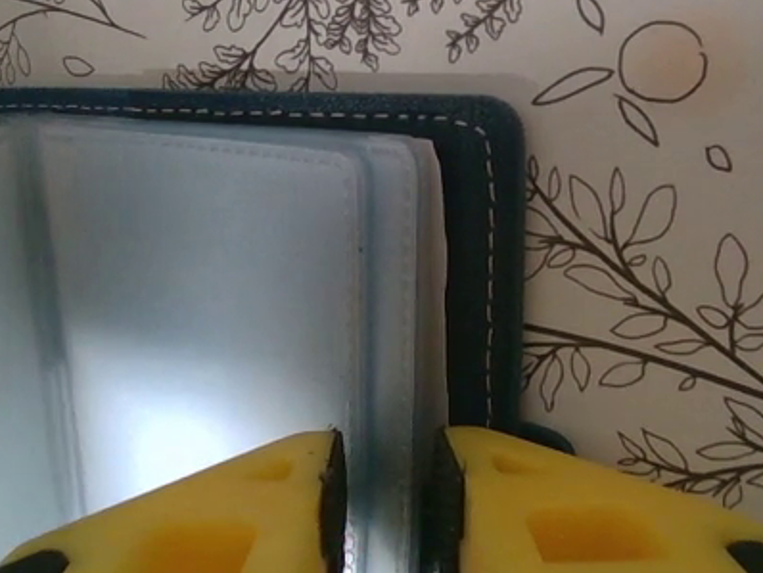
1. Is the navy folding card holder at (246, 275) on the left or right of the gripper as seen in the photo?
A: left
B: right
A: left
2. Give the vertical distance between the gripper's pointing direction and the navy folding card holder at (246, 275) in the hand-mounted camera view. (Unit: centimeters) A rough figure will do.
up: 2 cm
